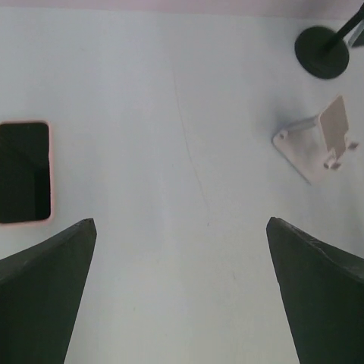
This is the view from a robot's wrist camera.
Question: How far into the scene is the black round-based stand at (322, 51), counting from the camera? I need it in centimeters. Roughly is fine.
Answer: 57

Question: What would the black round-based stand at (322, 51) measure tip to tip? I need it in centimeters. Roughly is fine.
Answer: 11

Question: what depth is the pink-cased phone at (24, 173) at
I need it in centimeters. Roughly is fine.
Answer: 41

